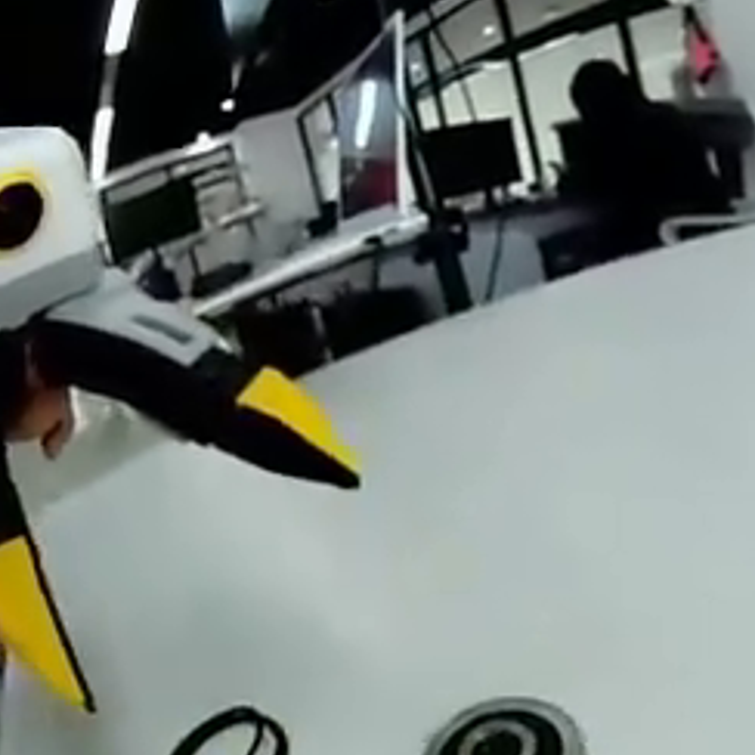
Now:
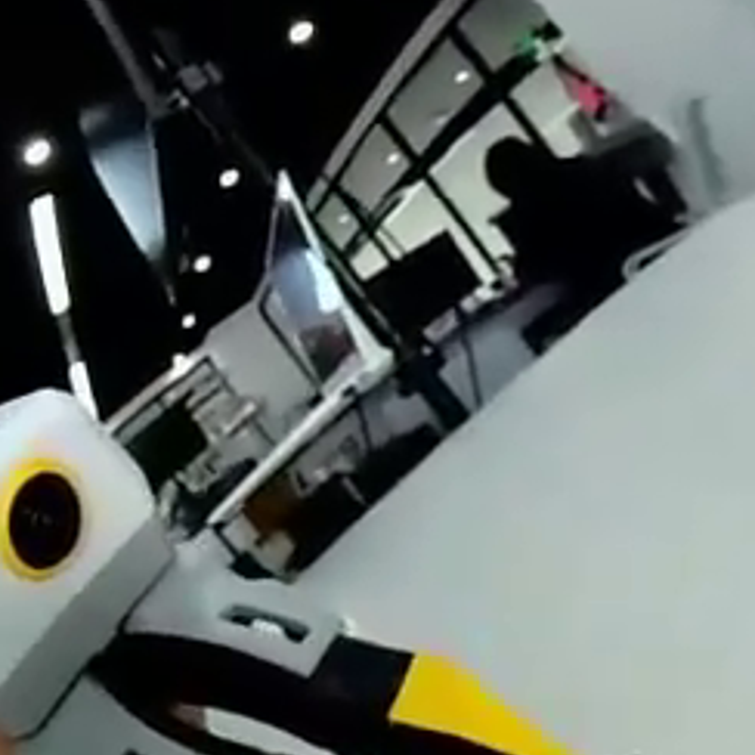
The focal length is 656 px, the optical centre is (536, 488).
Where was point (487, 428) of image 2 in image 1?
[482, 325]
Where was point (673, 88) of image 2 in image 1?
out of view
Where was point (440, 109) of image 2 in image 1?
[555, 5]
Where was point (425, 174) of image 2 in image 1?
[513, 57]
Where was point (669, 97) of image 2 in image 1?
out of view
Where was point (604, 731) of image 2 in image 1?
[528, 665]
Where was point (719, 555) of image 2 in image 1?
[680, 546]
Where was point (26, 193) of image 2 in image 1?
out of view
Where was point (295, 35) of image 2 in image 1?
out of view
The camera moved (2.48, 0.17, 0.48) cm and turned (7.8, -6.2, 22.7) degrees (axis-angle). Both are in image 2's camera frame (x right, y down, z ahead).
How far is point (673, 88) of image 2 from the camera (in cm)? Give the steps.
In image 1: out of view, so can't triangulate
Estimated depth: about 198.3 cm
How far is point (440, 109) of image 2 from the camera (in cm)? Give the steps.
In image 1: (555, 5)
Lens distortion: too large to triangulate
Estimated depth: about 337.5 cm
